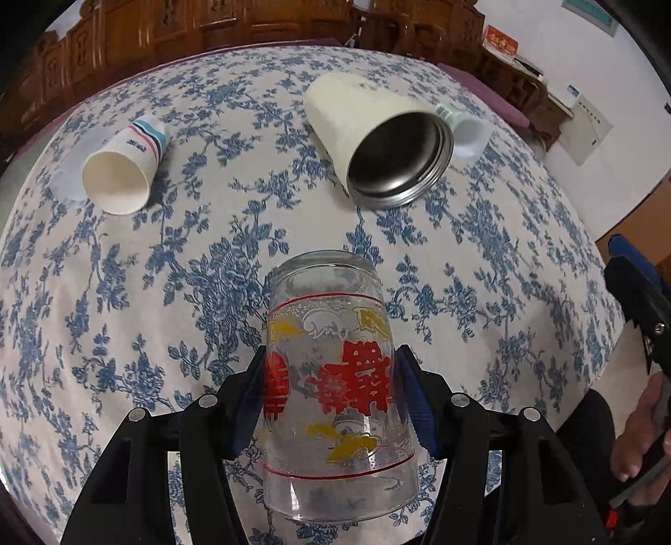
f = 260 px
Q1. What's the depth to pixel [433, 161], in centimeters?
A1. It's roughly 18.6 cm from the lens.

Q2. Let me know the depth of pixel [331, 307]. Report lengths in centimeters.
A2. The camera is 9.5 cm from pixel [331, 307].

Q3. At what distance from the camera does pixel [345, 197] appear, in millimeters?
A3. That's 204 mm.

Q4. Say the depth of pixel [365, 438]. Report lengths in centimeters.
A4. 7.3 cm or so.

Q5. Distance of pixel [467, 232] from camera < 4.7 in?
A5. Nope

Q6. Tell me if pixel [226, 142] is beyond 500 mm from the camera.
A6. Nope

